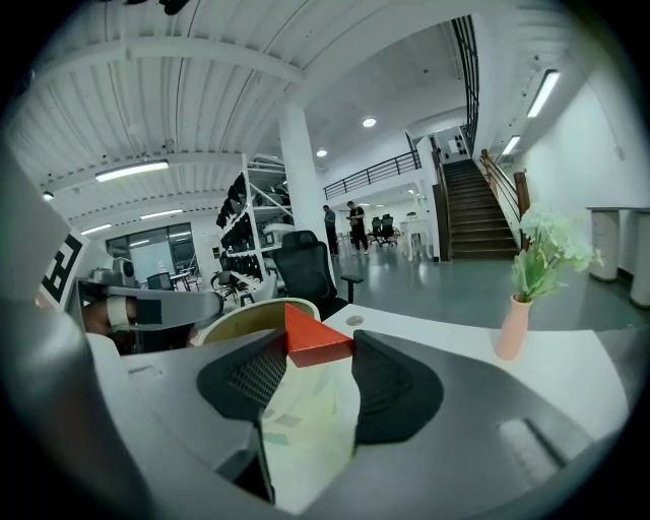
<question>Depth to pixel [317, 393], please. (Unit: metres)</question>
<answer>Pixel [317, 393] lies at roughly 0.16 meters from the camera.</answer>
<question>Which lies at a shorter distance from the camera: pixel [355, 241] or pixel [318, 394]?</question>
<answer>Between pixel [355, 241] and pixel [318, 394], the one closer to the camera is pixel [318, 394].</answer>
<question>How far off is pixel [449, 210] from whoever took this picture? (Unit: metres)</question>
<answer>The z-distance from the camera to pixel [449, 210] is 2.67 meters.</answer>
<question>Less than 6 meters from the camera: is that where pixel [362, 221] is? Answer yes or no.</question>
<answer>Yes</answer>
